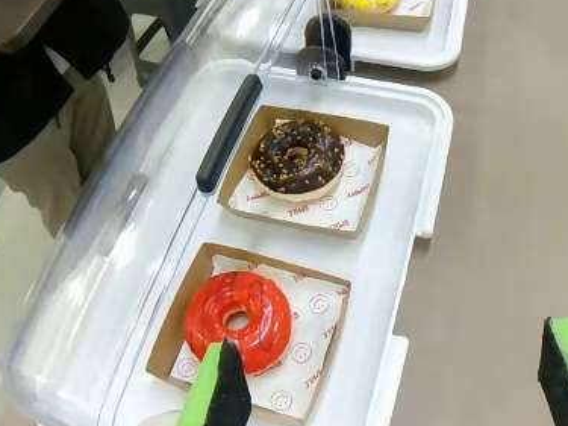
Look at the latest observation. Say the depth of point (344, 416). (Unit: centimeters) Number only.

42.6

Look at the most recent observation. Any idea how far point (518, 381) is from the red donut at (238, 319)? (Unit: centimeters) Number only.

24.8

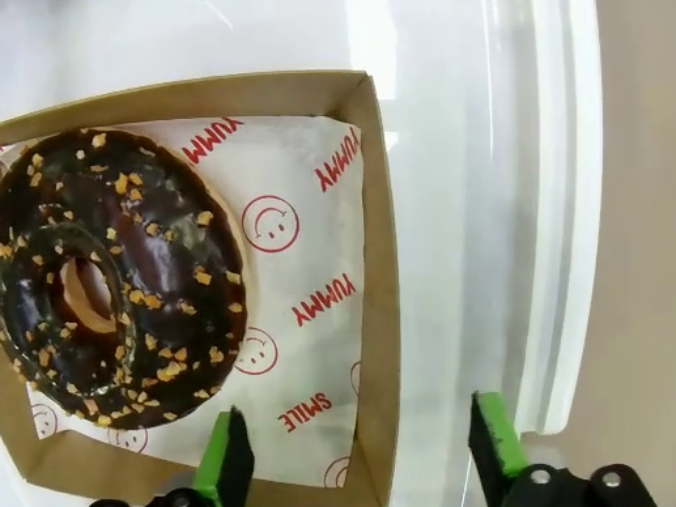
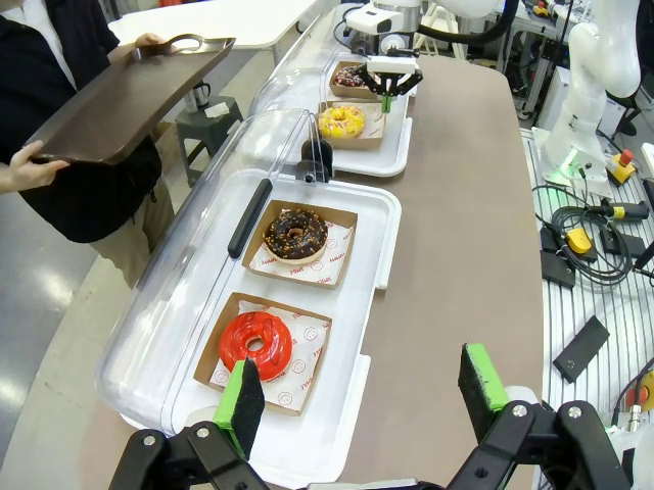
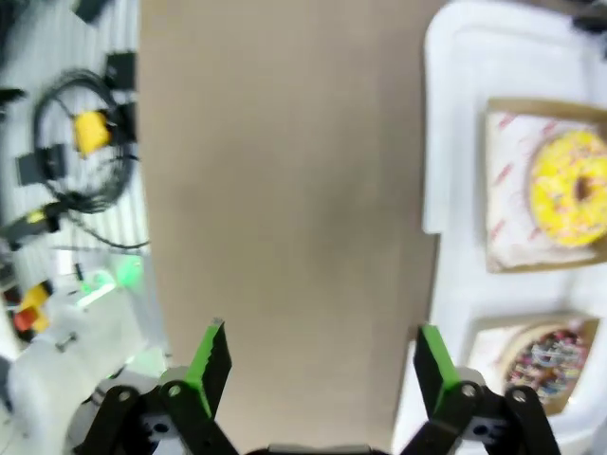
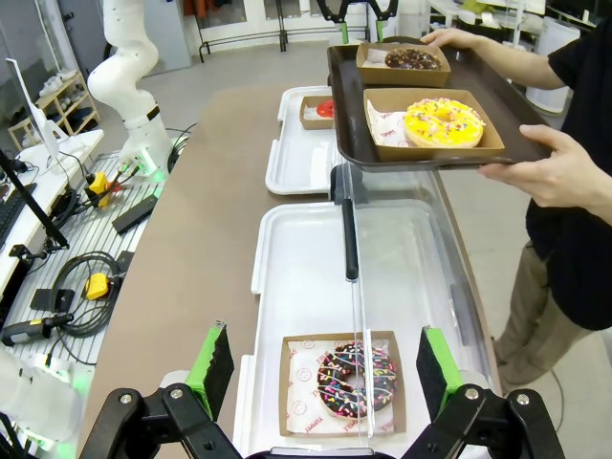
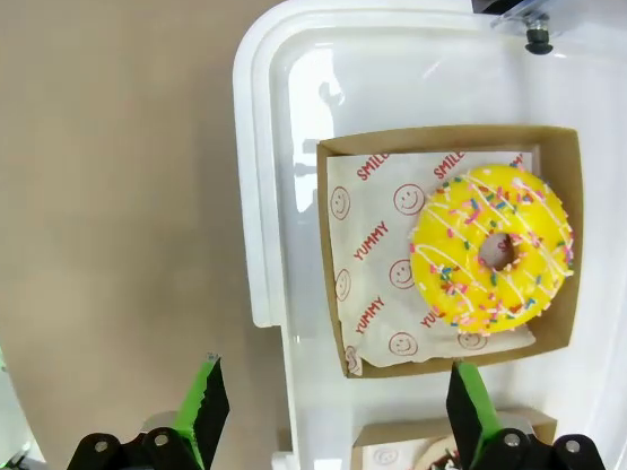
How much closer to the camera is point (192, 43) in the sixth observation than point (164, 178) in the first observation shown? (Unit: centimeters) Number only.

15.5

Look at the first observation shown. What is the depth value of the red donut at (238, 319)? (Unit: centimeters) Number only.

46.5

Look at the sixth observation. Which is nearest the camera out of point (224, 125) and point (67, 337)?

point (224, 125)

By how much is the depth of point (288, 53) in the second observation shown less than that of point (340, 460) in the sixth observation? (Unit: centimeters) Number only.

13.6

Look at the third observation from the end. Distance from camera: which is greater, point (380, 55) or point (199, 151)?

point (199, 151)

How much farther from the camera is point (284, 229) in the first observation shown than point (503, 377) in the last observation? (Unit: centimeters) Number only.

27.5

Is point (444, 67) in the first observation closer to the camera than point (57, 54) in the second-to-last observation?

Yes.

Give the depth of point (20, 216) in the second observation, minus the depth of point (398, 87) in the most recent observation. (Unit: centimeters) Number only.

-9.9

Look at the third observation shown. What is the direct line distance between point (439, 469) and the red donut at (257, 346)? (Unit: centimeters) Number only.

27.5

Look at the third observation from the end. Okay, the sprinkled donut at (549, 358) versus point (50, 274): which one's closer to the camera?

sprinkled donut at (549, 358)

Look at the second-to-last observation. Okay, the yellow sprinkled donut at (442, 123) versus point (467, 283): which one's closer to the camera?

yellow sprinkled donut at (442, 123)

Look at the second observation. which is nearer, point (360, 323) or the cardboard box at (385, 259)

cardboard box at (385, 259)

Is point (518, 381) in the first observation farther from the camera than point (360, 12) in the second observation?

Yes.

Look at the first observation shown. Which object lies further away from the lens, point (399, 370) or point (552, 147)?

point (552, 147)

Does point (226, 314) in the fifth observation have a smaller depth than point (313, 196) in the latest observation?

No.

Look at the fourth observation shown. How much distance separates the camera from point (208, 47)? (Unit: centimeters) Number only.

25.6

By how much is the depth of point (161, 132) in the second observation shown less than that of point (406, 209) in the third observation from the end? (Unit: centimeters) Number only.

14.1

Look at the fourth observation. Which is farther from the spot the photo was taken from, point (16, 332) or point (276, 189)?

point (16, 332)

